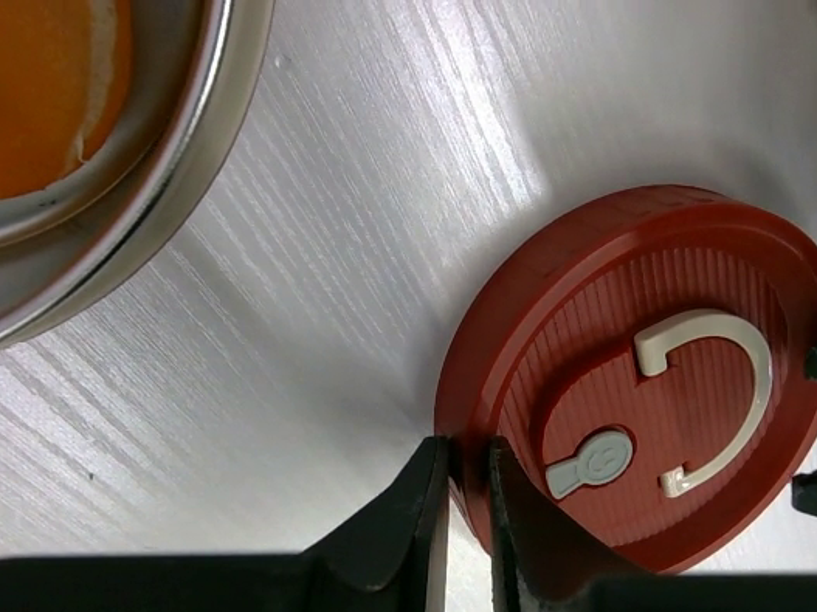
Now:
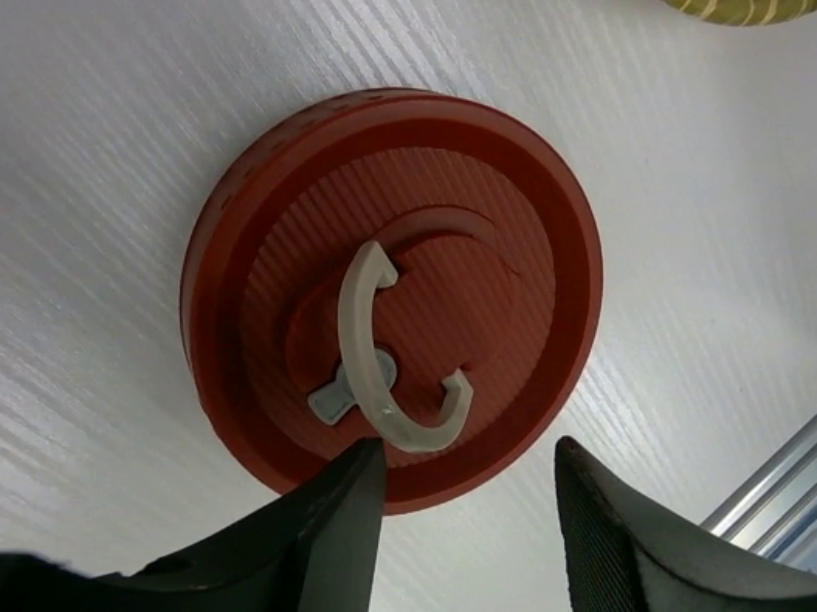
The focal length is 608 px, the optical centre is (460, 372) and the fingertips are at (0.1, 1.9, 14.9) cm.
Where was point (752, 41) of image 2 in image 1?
out of view
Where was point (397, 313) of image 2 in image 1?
[645, 404]
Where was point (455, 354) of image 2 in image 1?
[677, 454]
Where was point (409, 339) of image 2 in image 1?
[647, 430]
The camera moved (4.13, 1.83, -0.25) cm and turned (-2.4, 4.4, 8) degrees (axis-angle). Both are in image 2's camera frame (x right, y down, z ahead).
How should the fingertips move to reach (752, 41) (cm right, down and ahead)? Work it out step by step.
In image 1: out of view, so can't triangulate
Depth ≈ 18.6 cm
Right of the camera ≈ 9.1 cm
Down from the camera ≈ -10.3 cm
From the fingertips = (right, down, depth) − fingertips = (9.1, -10.3, 18.6) − (0.1, 1.9, 14.9) = (9.0, -12.2, 3.7) cm
Would closing now pinch that exact spot? no
